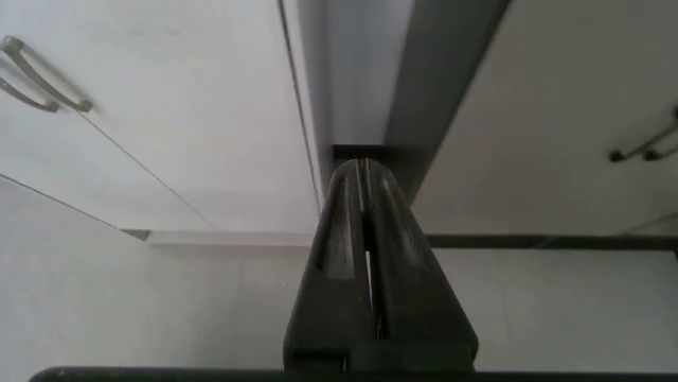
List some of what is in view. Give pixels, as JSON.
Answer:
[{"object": "white cabinet", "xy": [180, 127]}]

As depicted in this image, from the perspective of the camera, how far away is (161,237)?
1.071 m

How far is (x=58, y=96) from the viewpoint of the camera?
0.398 metres
